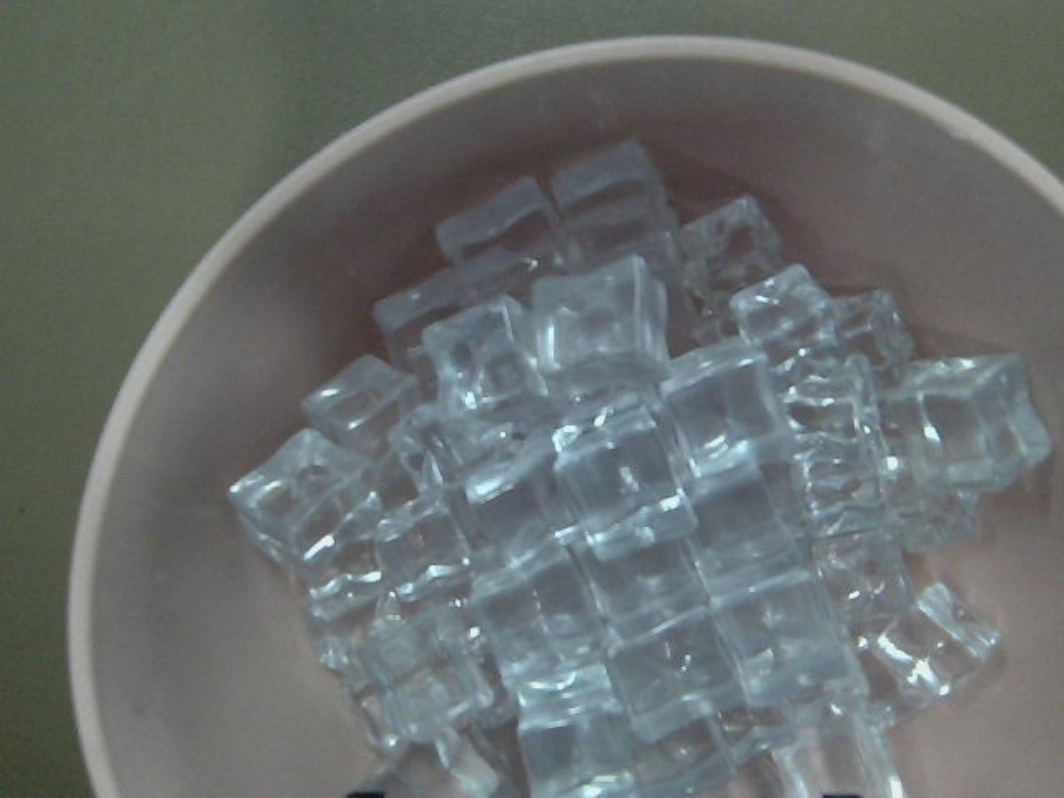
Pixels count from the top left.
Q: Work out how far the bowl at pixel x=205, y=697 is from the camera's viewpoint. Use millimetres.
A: 156
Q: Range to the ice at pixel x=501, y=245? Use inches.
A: 6
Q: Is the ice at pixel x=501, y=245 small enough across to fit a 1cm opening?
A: No.
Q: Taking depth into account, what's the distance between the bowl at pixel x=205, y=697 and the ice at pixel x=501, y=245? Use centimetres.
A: 11
